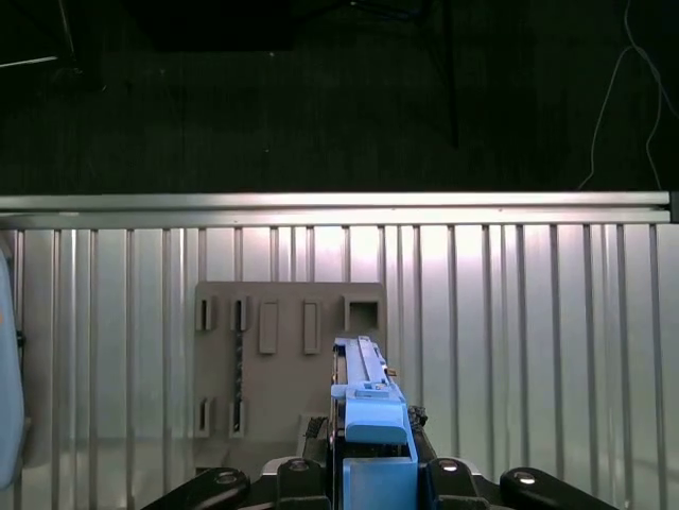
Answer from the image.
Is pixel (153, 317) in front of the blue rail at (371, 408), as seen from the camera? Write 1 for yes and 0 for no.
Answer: 0
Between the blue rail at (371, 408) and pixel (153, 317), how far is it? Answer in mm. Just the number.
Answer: 390
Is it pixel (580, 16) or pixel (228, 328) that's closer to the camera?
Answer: pixel (228, 328)
